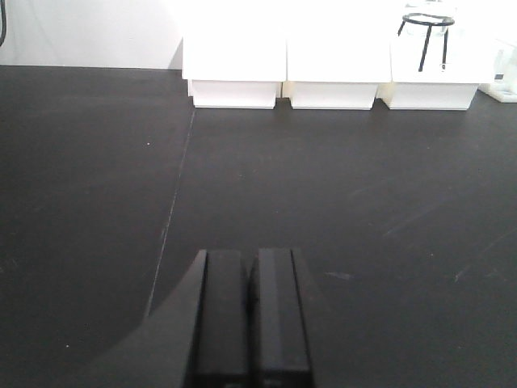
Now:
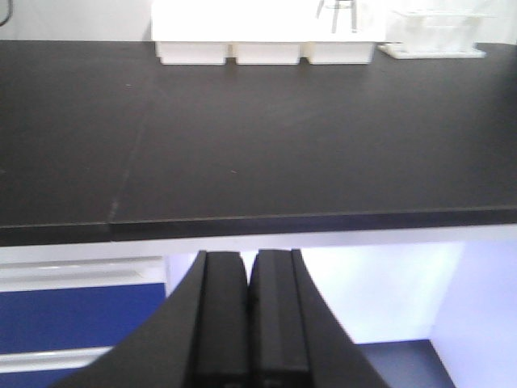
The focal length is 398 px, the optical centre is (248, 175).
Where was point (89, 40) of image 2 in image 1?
[103, 66]
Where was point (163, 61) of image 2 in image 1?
[195, 103]
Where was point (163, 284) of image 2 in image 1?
out of view
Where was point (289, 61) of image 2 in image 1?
[362, 105]
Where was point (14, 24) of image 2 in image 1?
[12, 45]
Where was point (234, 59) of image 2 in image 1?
[288, 100]
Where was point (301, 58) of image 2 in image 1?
[376, 100]
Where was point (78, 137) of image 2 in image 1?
[65, 261]
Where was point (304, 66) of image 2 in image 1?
[380, 111]
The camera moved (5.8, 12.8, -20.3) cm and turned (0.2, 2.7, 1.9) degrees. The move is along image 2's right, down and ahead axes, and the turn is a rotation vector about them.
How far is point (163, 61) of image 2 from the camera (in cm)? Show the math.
In image 1: (195, 103)
Lens distortion: small
With the camera's turn undone = (195, 103) rotated by (-0.2, -2.7, -1.9) degrees = (173, 106)
Parallax in y = 106 - 61 = 45 px
Pixels from centre = 106 - 175 = -69 px
Depth = (focal length · move down - pixels from centre · move ahead) / parallax = (398 · 12.8 - (-69) · (-20.3)) / 45 = (5094.4 - 1400.7) / 45 = 3693.7 / 45 = 82.1 cm
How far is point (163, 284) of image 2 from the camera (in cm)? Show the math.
In image 1: out of view, so can't triangulate
Depth ≈ 45.7 cm
